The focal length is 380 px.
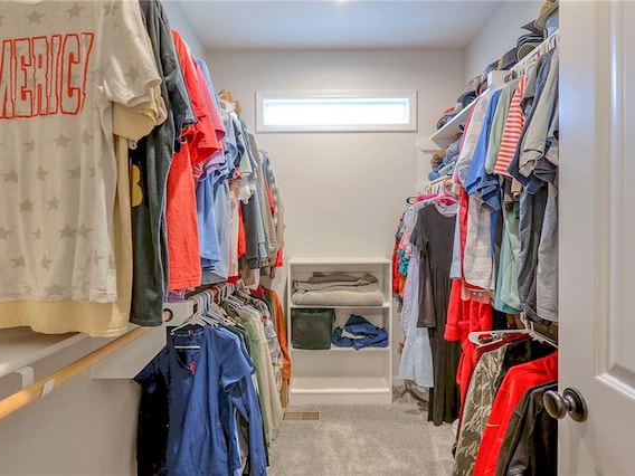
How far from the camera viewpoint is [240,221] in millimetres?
1641

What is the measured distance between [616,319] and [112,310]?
0.96 meters

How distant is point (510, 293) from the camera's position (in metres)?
1.26

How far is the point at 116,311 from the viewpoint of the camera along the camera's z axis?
0.78 metres

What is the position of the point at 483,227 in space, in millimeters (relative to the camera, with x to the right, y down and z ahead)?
(618, -40, 1435)

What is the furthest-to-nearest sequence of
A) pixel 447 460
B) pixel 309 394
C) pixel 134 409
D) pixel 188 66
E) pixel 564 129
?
pixel 309 394 > pixel 447 460 > pixel 134 409 > pixel 188 66 > pixel 564 129

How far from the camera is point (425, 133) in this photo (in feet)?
9.98

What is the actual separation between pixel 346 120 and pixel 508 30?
4.01ft

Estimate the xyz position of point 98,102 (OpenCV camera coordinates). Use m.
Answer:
(-0.45, -0.28, 0.76)

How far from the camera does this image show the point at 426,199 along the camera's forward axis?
2.40 m

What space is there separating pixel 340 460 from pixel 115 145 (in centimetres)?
192

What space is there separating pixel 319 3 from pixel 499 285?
2.07m

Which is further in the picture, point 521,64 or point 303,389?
point 303,389

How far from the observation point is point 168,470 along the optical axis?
143cm

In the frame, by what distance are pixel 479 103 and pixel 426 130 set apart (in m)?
1.62

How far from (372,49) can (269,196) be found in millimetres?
1612

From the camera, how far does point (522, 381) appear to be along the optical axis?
3.74 feet

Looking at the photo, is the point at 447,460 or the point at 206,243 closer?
the point at 206,243

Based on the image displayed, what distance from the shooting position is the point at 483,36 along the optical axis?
2.67 metres

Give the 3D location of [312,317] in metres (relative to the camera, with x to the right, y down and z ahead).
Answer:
(-0.04, 0.56, 2.66)

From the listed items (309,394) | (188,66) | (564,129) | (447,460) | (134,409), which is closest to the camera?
(564,129)

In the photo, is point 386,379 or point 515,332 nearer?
point 515,332

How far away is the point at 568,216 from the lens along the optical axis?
2.66 feet
